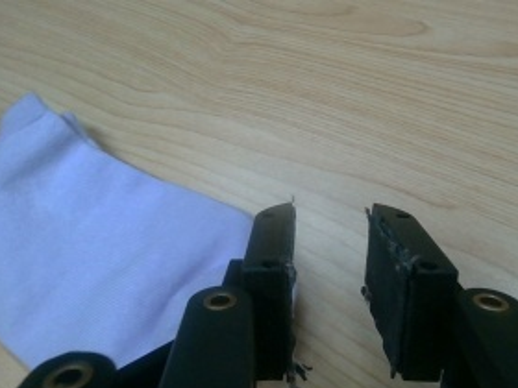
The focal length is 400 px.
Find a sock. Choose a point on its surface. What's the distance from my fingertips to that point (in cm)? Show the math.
Where the fingertips would meet: pixel (323, 244), depth ≈ 11.2 cm
Sock: pixel (50, 239), depth ≈ 16.7 cm
Forward = object depth − fingertip depth = 16.7 − 11.2 = 5.5 cm
Right of the fingertips ≈ -10.9 cm
Down from the fingertips ≈ 0.1 cm
Straight-line distance = √(forward² + right² + down²) = √(5.5² + (-10.9)² + 0.1²) = 12.2 cm
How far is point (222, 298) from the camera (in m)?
0.075
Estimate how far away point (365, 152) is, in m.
0.172
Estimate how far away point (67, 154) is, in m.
0.178
